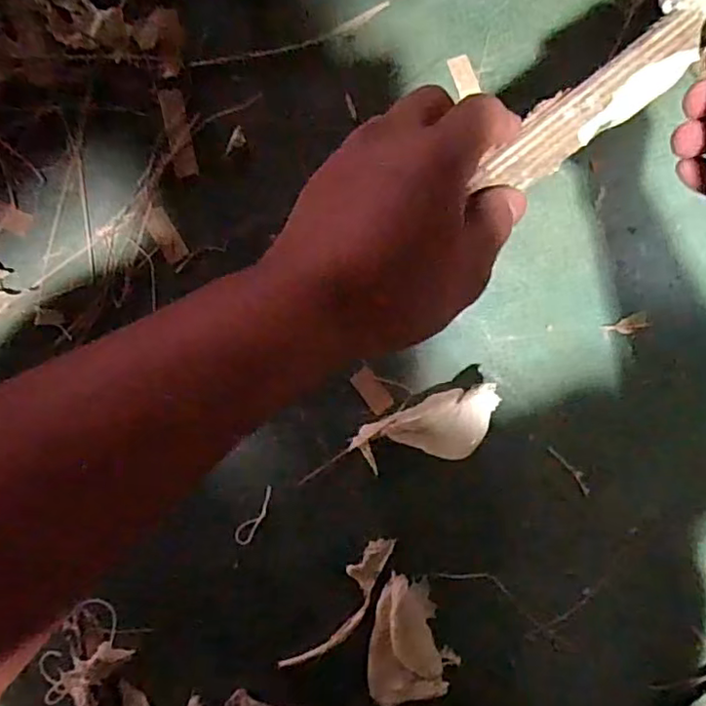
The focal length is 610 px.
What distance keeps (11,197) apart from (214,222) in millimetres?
148

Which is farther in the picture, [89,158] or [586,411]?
[586,411]

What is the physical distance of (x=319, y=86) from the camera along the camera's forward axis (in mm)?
481

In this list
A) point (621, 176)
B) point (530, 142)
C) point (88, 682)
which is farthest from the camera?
point (621, 176)

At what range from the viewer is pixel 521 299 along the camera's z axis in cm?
50.0

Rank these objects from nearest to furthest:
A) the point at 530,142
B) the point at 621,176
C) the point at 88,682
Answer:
1. the point at 530,142
2. the point at 88,682
3. the point at 621,176

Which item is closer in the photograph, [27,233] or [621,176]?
[27,233]

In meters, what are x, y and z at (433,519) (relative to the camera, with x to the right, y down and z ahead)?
(0.067, 0.139, 0.508)

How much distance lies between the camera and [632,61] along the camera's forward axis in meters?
0.295

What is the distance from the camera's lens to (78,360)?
0.660ft

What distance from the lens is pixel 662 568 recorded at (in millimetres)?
509

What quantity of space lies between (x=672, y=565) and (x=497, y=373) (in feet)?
0.726

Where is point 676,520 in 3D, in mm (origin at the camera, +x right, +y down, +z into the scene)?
(271, 140, 512)

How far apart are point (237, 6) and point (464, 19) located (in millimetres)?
182

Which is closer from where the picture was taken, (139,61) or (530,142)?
(530,142)

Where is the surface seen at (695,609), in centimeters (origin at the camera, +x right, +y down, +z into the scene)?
(29.0, 21.8, 51.6)

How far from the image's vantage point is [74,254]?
457 mm

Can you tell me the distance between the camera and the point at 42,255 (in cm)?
45.4

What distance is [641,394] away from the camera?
511 mm

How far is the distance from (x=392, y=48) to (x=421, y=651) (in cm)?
47.2

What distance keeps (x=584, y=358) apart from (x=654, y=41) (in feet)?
0.865

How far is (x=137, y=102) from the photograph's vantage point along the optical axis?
457mm

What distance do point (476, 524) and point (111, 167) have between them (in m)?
0.405
